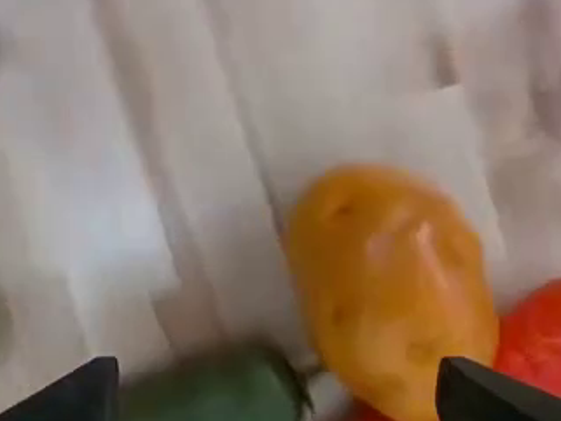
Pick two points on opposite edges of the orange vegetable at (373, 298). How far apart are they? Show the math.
True span ≈ 5.9 cm
Edge pixels: (307, 318), (481, 267)
Span in the image = √((481 - 307)² + (318 - 267)²) = 181 px
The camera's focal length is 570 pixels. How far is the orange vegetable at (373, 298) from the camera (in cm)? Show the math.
Distance = focal length × true span / span in the image = 570 × 5.9 / 181 = 18.6 cm
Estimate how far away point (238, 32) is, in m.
0.223
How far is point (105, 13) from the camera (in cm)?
22.1
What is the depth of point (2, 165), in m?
0.225
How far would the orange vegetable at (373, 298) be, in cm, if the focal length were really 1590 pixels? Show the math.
Distance = focal length × true span / span in the image = 1590 × 5.9 / 181 = 51.8 cm
